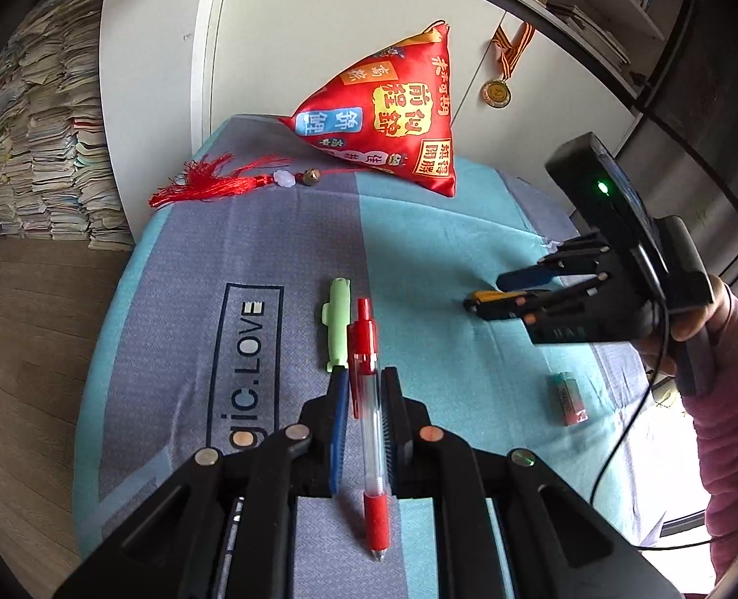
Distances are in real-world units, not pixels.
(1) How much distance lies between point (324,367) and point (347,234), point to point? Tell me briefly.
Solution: ~11.9 cm
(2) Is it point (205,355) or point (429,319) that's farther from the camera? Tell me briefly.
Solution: Point (429,319).
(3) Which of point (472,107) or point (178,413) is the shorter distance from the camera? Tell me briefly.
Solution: Point (178,413) is closer.
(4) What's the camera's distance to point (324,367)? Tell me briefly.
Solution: Approximately 17.2 cm.
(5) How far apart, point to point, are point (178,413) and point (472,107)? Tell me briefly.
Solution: Around 70.9 cm, point to point.
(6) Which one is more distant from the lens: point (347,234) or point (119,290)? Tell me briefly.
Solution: Point (347,234) is deeper.
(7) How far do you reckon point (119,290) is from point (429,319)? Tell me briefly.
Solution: It's about 22.7 cm.
